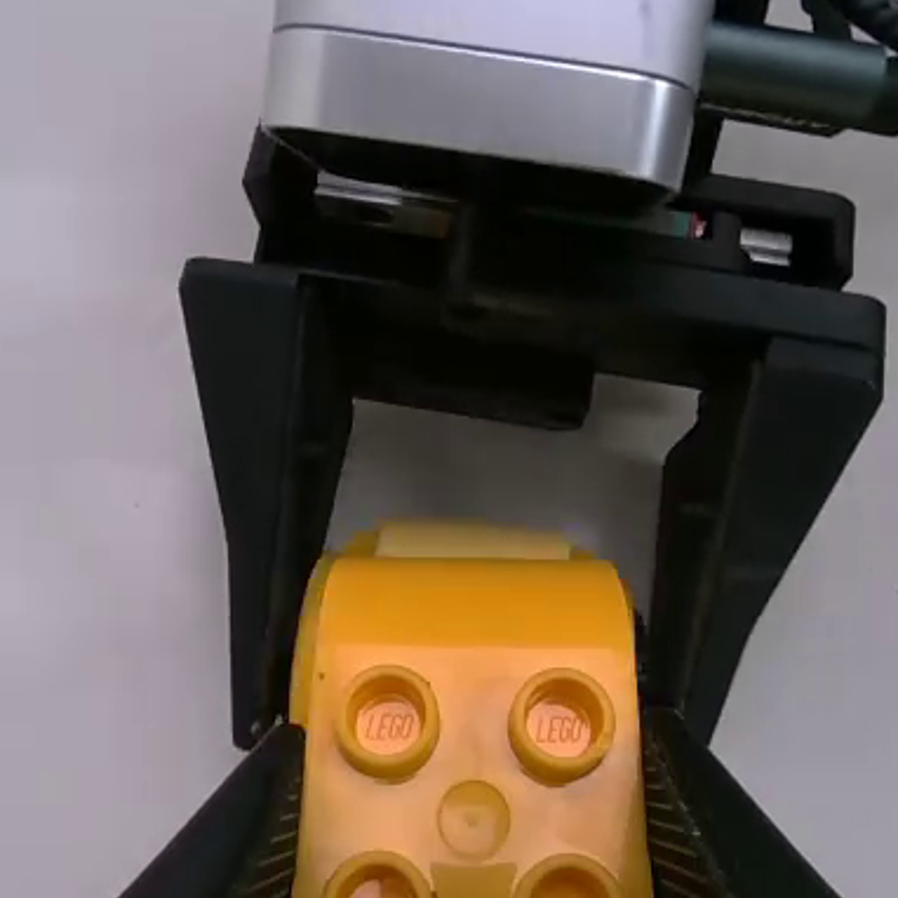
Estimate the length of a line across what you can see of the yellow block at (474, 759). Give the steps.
True size ≈ 3.0 cm
Edge pixels: (306, 759), (638, 759)
Size in pixels = 638 - 306 = 332 px
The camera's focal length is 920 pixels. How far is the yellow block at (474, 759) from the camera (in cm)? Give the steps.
Distance = focal length · true size / size in pixels = 920 · 3.0 / 332 = 8.3 cm
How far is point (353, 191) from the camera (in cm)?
15.1
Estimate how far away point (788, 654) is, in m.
0.181
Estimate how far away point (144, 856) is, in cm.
15.6
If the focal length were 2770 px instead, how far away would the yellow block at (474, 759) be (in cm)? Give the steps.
Distance = focal length · true size / size in pixels = 2770 · 3.0 / 332 = 25.0 cm
